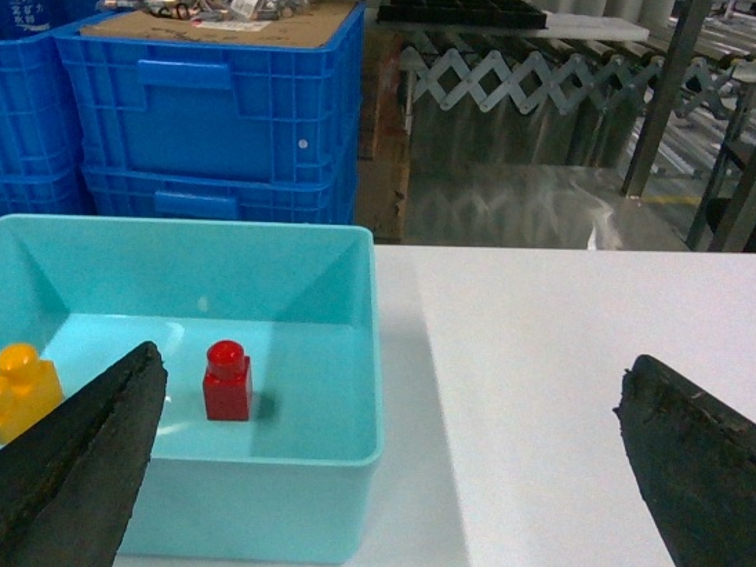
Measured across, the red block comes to 3 cm.
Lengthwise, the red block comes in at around 6 cm.
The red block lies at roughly 39 cm from the camera.
